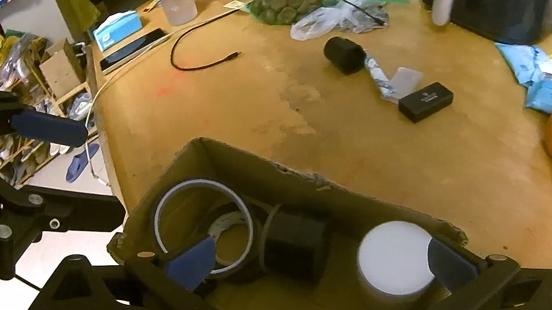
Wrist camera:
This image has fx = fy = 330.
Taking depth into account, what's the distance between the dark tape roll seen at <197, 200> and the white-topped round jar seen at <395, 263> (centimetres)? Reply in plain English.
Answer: Going straight from the dark tape roll seen at <197, 200> to the white-topped round jar seen at <395, 263> covers 19.1 centimetres.
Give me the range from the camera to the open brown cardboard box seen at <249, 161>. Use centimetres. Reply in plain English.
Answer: The camera is separated from the open brown cardboard box seen at <249, 161> by 26.0 centimetres.
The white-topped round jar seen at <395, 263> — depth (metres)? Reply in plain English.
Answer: The camera sees the white-topped round jar seen at <395, 263> at a depth of 0.195 metres.
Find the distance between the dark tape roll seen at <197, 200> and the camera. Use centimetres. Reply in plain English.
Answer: The distance between the lens and the dark tape roll seen at <197, 200> is 28.9 centimetres.
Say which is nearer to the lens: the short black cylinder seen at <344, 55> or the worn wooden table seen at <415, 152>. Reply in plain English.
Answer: Of the short black cylinder seen at <344, 55> and the worn wooden table seen at <415, 152>, nearest the camera position is the worn wooden table.
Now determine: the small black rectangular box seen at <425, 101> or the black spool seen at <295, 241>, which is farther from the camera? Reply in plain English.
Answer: Of the small black rectangular box seen at <425, 101> and the black spool seen at <295, 241>, the more remote from the camera is the small black rectangular box.
